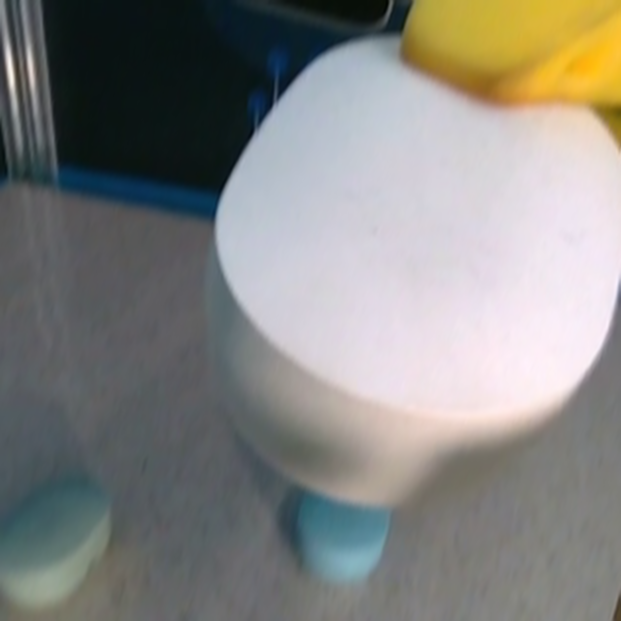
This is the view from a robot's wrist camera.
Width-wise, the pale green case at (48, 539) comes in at 5.9 centimetres.
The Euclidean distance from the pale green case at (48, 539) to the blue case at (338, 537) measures 12.2 centimetres.
